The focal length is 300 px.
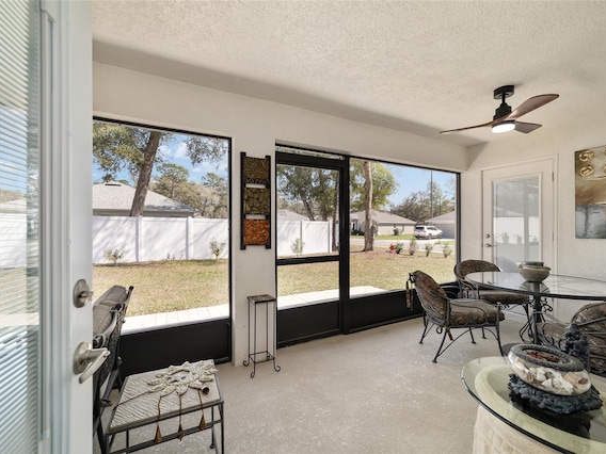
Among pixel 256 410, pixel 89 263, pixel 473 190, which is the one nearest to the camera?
pixel 89 263

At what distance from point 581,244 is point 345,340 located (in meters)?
2.97

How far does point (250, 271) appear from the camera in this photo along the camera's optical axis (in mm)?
2849

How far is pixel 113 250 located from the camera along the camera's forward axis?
2456mm

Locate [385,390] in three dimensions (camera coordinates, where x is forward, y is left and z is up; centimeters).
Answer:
(233, -65, -129)

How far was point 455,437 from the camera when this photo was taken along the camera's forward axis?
182 centimetres

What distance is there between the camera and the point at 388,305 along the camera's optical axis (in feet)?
13.1

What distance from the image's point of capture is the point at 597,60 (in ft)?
7.27

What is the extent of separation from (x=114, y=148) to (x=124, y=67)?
0.63 m

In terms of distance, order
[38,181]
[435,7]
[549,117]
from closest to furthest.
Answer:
[38,181]
[435,7]
[549,117]

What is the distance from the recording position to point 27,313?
2.20ft

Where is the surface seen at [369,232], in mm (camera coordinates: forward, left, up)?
(3857, -868, -75)

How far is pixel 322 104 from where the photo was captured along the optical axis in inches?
120

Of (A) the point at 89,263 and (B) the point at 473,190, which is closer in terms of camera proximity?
(A) the point at 89,263

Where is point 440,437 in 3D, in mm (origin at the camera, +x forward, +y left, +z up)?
(1825, -846, -1300)

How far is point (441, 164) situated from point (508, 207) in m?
1.11

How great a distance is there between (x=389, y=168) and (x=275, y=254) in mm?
2092

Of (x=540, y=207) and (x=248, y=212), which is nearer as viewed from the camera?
(x=248, y=212)

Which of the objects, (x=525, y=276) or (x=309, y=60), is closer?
(x=309, y=60)

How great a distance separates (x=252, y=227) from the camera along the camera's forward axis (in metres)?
2.84

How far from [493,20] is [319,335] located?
315 cm

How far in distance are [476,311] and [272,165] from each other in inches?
96.2

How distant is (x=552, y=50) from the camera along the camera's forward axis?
6.83ft
